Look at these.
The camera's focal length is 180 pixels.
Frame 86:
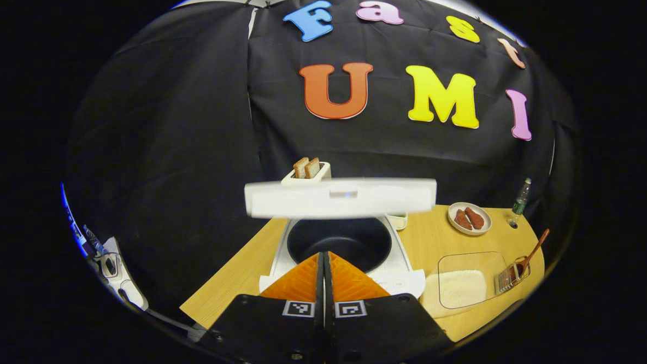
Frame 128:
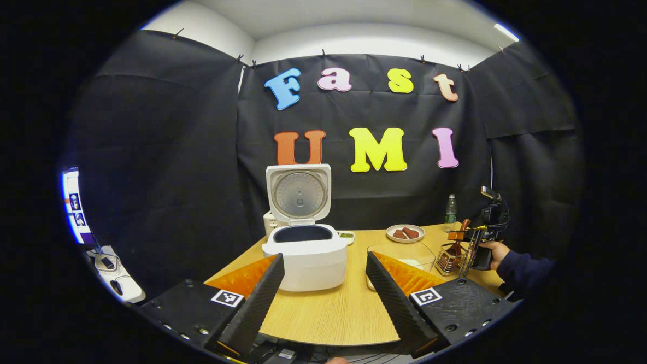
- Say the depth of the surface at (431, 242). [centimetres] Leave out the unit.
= 62.7
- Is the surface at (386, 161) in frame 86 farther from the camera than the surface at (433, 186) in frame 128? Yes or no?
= No
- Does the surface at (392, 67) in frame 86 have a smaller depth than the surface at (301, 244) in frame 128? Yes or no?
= No
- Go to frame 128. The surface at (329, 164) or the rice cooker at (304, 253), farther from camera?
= surface at (329, 164)
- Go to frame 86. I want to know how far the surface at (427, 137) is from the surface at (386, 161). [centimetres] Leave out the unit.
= 21.4
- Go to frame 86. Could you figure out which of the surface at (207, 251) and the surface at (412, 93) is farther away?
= surface at (207, 251)
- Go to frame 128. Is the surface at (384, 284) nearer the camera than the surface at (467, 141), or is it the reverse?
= surface at (384, 284)
